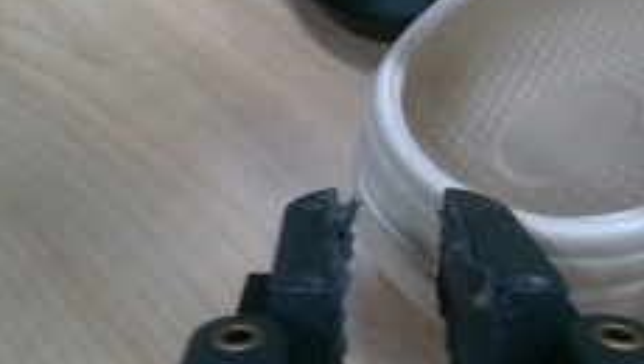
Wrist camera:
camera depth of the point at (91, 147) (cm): 21.6
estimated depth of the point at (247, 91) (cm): 22.3
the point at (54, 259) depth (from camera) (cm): 18.9
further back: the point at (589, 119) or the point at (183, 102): point at (183, 102)
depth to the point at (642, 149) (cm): 15.9
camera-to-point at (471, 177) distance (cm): 15.5
